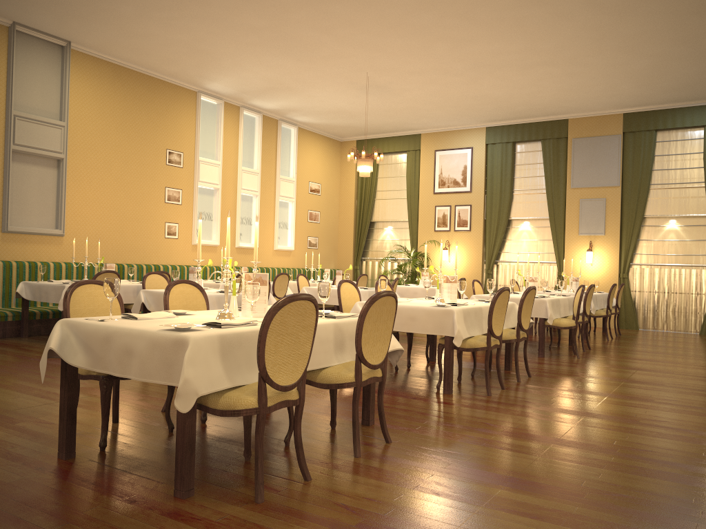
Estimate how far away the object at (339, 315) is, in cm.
399.4
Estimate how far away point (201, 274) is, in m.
7.086
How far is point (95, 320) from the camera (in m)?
3.280
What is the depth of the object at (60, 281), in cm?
843.2
